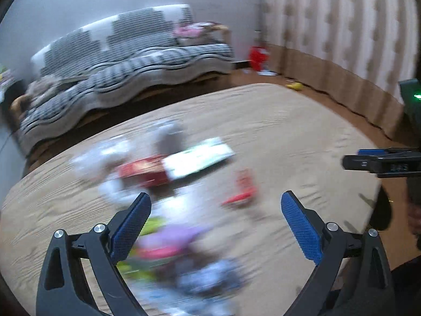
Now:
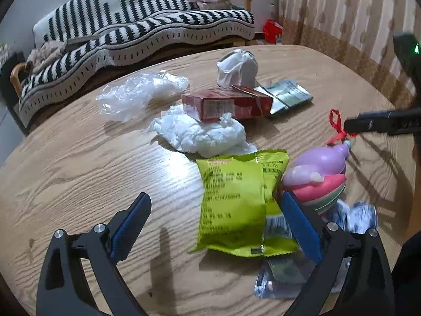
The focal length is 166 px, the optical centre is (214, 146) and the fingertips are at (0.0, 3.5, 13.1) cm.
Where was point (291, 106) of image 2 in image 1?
[202, 169]
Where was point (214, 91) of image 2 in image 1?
[134, 166]
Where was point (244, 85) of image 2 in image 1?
[162, 154]
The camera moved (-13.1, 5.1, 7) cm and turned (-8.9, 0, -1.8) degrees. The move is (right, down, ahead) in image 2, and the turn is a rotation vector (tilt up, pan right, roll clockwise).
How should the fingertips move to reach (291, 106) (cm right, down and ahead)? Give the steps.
In image 1: (202, 169)
Lens distortion: too large to triangulate
Estimated depth ≈ 20.4 cm
Right of the camera ≈ 10.4 cm
Down from the camera ≈ -5.4 cm
From the fingertips = (right, down, depth) - fingertips = (10.4, -5.4, 20.4) - (0.0, 3.5, 13.1) = (10.4, -8.9, 7.3) cm
Between the fingers? no
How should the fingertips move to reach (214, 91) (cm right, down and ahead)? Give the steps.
In image 1: (134, 166)
Lens distortion: too large to triangulate
Estimated depth ≈ 18.3 cm
Right of the camera ≈ 0.0 cm
Down from the camera ≈ -6.4 cm
From the fingertips = (right, down, depth) - fingertips = (0.0, -6.4, 18.3) - (0.0, 3.5, 13.1) = (0.0, -9.9, 5.2) cm
Between the fingers? no
